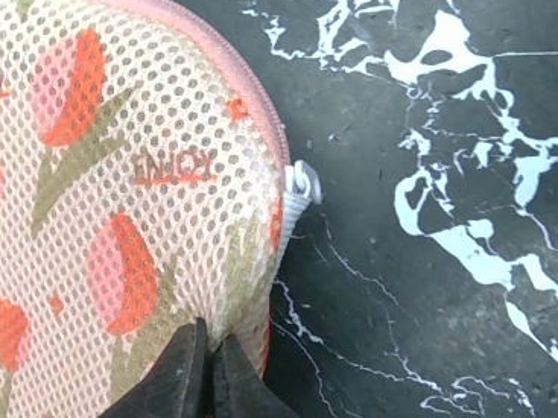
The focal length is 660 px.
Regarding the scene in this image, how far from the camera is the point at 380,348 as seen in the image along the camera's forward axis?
0.233 m

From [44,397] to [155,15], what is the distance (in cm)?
10.3

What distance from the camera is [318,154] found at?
0.768 ft

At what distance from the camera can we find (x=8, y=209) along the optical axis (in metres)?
0.168

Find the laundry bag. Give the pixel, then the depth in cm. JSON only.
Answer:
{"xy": [41, 215], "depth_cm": 16.3}

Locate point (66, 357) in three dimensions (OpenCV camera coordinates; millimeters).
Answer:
(-56, 39, 165)

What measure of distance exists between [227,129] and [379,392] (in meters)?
0.132

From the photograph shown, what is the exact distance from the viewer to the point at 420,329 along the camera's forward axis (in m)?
0.232

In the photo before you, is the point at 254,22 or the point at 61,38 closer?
the point at 61,38

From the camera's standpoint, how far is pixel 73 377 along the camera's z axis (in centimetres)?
16.4

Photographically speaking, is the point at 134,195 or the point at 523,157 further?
the point at 523,157

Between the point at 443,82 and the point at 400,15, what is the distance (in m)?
0.026

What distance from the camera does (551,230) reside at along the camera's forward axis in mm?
226

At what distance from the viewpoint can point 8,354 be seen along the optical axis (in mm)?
174

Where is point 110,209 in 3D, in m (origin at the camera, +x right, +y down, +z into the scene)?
(-0.040, 0.000, 0.153)

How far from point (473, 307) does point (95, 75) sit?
14.9 centimetres

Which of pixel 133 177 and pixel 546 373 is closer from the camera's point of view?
pixel 133 177

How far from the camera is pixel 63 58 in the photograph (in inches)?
6.08
